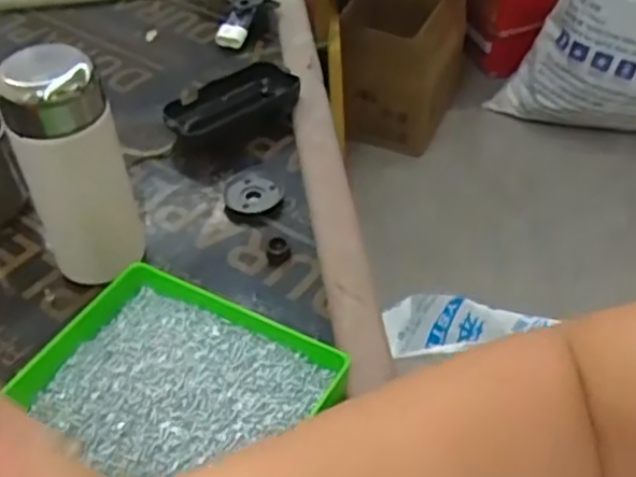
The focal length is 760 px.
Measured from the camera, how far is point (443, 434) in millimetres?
282

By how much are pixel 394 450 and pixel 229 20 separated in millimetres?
529

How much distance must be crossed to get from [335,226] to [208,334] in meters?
0.139

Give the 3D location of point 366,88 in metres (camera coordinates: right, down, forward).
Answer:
(0.113, -0.349, 1.760)

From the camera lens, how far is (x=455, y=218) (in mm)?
1809

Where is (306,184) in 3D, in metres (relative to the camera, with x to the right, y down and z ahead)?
(-0.009, -0.039, 0.555)

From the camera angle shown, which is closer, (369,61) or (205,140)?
(205,140)

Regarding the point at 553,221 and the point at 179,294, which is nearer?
the point at 179,294

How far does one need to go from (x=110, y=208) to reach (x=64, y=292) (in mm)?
76

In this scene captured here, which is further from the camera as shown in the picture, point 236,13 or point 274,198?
point 236,13

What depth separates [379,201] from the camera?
1.768 meters

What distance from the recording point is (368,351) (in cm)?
43.5

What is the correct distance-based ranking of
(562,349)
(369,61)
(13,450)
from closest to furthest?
1. (13,450)
2. (562,349)
3. (369,61)

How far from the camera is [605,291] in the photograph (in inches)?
68.48

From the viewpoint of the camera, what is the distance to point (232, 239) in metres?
0.516

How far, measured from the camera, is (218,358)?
412mm

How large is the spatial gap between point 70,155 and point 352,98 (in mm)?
1422

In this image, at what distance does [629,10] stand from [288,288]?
1550mm

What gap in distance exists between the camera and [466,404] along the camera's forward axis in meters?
0.293

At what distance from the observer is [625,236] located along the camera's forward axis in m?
1.797

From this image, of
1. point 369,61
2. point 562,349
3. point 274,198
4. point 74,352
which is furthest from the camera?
point 369,61

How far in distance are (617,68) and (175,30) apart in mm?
1393

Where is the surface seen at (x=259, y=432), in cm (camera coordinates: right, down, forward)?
(-2.9, 9.6, 37.6)
